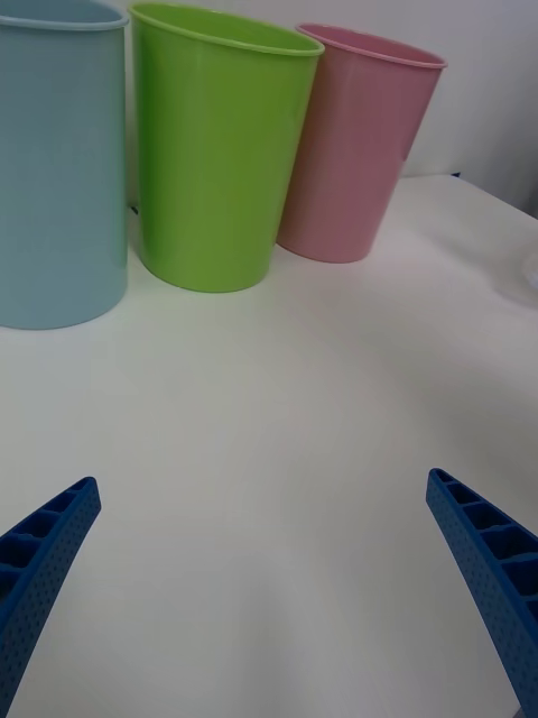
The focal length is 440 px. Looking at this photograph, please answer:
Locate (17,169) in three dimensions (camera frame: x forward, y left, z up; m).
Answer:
(0.279, 0.160, 0.122)

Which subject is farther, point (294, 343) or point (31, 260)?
point (294, 343)

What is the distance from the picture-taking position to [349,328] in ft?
1.49

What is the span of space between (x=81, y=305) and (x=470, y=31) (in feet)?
2.53

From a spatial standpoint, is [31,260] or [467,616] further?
[31,260]

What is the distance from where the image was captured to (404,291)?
530 millimetres

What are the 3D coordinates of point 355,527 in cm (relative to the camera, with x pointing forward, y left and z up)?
(30.0, -6.0, -11.4)

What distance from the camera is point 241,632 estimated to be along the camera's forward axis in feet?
0.81

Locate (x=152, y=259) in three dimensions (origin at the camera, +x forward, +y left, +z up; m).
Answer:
(0.451, 0.117, 0.104)

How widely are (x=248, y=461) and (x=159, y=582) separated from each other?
9.9cm

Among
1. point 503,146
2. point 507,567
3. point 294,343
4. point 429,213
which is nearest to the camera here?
point 507,567

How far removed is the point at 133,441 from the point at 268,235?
0.800 ft

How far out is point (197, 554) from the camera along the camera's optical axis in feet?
0.88

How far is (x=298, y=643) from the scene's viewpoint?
0.816ft

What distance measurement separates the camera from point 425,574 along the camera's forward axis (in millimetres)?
287

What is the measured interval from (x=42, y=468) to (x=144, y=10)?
357 mm

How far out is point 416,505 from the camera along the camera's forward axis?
1.047ft

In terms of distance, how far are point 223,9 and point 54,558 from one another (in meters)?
0.54

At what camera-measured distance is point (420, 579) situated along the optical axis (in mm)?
285

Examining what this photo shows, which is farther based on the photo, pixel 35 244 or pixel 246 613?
pixel 35 244

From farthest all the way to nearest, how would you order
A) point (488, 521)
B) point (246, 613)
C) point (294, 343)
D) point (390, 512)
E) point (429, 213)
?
point (429, 213), point (294, 343), point (390, 512), point (246, 613), point (488, 521)

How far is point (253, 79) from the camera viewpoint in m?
0.32

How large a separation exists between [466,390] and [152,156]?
1.164 feet
